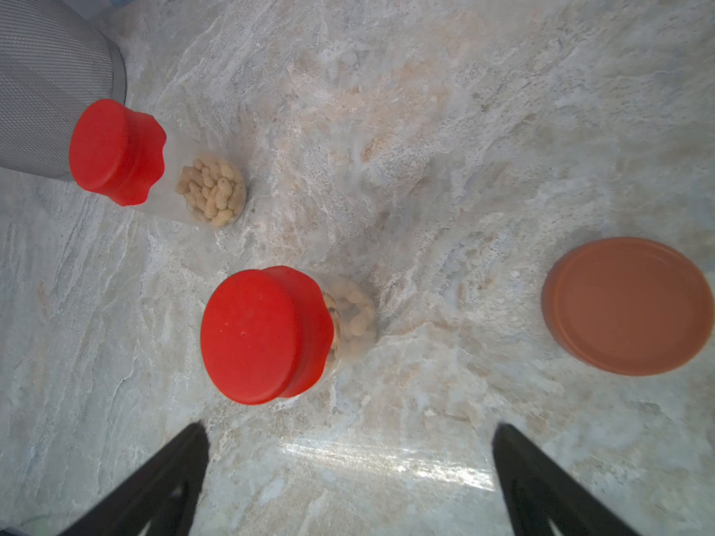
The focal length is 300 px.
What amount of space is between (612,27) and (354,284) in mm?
261

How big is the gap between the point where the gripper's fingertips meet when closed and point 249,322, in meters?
0.08

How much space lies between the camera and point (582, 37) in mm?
228

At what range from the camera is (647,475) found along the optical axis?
0.636 feet

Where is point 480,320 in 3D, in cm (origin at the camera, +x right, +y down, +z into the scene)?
(9.5, 3.9, 23.5)

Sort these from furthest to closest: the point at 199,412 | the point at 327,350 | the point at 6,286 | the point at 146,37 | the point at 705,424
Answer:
1. the point at 6,286
2. the point at 146,37
3. the point at 199,412
4. the point at 705,424
5. the point at 327,350

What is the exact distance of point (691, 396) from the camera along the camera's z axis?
0.625 ft

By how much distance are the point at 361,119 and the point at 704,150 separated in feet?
0.81

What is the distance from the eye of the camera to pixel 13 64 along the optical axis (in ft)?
1.04

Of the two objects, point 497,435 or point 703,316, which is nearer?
point 497,435

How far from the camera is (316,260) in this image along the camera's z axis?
0.29 metres

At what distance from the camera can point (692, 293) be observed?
0.18 m

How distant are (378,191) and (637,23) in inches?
8.41

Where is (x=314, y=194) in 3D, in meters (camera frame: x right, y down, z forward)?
(-0.043, -0.068, 0.296)

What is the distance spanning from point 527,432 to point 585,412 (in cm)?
4.0

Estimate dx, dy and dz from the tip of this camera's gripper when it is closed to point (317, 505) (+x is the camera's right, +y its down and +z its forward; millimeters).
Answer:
(-36, 147, 172)

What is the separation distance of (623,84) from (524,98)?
6.2 centimetres

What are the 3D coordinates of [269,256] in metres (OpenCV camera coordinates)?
(-0.092, -0.011, 0.309)

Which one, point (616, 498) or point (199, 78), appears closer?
point (616, 498)

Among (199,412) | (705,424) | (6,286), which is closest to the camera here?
(705,424)

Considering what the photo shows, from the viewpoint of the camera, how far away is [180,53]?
1.270ft

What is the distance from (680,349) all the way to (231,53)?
476 millimetres

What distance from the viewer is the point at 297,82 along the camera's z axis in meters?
0.32

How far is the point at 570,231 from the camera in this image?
0.22 meters

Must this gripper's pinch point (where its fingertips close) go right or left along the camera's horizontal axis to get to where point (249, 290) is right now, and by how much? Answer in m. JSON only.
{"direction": "left", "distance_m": 0.055}

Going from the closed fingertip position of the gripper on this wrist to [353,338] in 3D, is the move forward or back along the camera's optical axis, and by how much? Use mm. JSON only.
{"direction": "forward", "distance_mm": 124}
